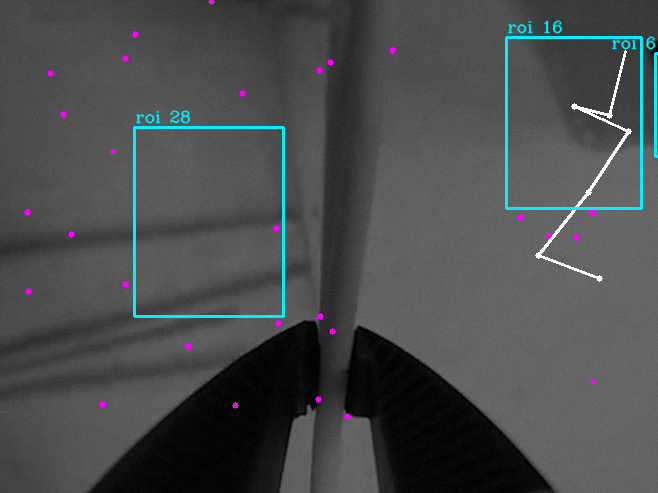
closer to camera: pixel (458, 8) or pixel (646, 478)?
pixel (458, 8)
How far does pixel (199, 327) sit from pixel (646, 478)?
22 cm
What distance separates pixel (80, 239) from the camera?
22 cm
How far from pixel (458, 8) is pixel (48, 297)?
18 cm
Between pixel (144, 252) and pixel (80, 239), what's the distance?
2 cm
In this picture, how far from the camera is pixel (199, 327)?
23 cm
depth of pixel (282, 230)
22 cm
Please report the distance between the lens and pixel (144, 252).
22 cm
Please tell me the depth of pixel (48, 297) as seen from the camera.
22 cm
